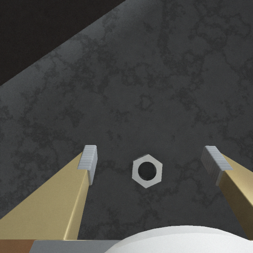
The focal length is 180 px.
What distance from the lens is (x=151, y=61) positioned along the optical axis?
269 millimetres

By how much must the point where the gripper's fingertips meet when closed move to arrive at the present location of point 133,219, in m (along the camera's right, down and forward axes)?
(-0.005, 0.112, 0.126)

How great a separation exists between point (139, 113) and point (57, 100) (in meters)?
0.12

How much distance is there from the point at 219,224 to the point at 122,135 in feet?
0.60

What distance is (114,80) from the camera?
26.7 centimetres

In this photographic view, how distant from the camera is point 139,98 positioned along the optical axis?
0.26 meters

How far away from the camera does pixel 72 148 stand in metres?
0.26

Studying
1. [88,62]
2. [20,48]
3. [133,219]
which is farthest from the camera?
[20,48]

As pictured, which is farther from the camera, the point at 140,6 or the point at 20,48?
the point at 20,48

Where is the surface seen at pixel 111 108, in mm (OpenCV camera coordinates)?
(-23, -27, 263)

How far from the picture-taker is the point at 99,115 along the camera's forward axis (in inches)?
10.31

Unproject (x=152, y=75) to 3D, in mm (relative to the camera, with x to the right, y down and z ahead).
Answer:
(39, -78, 267)

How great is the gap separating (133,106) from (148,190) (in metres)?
0.12

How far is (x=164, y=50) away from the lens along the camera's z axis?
10.65 inches

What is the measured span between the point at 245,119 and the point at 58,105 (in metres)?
0.28

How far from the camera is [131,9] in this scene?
0.916 feet

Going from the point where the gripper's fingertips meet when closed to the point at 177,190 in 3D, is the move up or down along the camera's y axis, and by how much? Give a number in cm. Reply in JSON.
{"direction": "down", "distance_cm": 7.2}

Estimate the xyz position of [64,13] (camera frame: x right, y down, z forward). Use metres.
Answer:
(-0.200, -0.368, 0.572)

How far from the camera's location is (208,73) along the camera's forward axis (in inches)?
10.44

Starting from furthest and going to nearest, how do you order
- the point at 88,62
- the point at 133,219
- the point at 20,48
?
the point at 20,48
the point at 88,62
the point at 133,219

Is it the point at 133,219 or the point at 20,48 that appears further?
the point at 20,48

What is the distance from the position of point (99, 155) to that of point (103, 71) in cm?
12.6

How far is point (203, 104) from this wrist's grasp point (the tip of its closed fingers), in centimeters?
18.0

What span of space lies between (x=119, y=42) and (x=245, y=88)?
0.20 m

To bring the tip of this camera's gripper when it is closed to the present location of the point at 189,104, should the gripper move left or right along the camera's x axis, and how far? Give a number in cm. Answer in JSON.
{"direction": "right", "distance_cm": 7.7}

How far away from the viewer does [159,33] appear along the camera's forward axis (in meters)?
0.27
